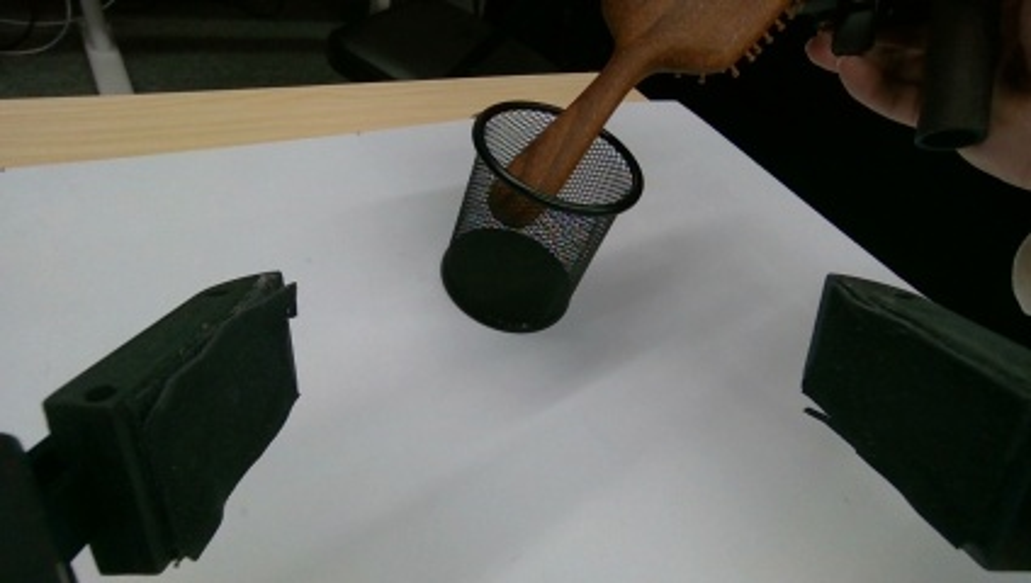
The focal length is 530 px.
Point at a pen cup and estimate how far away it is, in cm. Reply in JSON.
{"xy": [514, 265], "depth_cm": 27.3}
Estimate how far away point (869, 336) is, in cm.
7.9
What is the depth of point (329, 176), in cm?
35.0
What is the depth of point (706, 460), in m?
0.29
